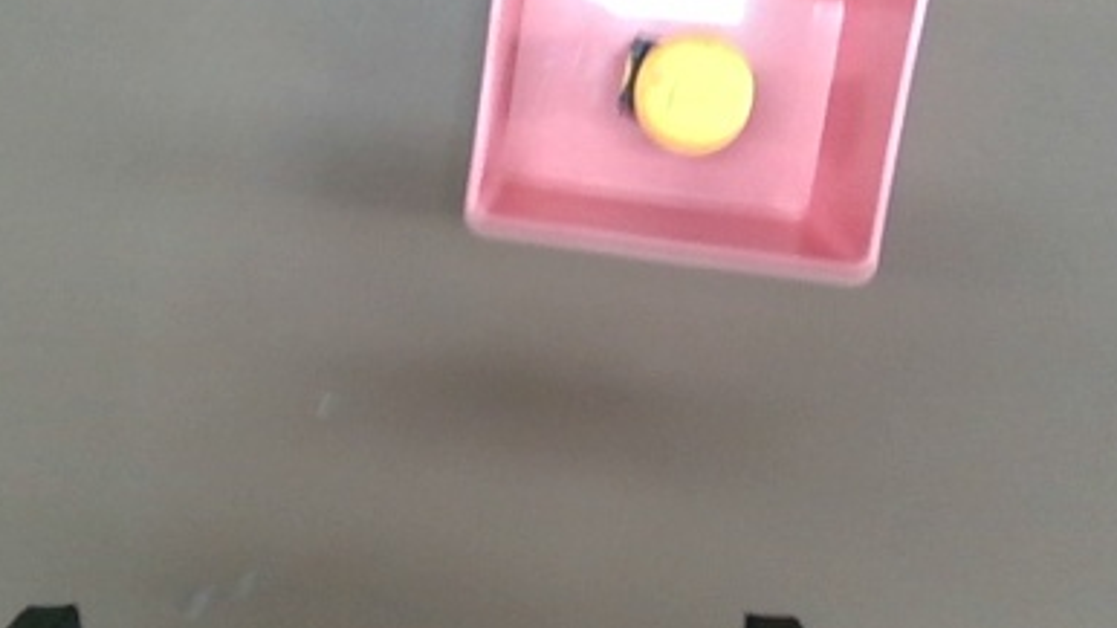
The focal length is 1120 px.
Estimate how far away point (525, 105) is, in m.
0.451
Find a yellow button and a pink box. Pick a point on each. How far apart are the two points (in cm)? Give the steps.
Yellow button: pixel (693, 85), depth: about 36.1 cm
Pink box: pixel (788, 201), depth: about 45.6 cm
Difference across the image: about 6.5 cm
Depth difference = 45.6 - 36.1 = 9.5 cm
Straight-line distance = sqrt(difference across the image^2 + depth difference^2) = sqrt(6.5^2 + 9.5^2) = 11.5 cm
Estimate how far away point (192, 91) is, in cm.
45.7
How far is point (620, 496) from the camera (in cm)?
48.4
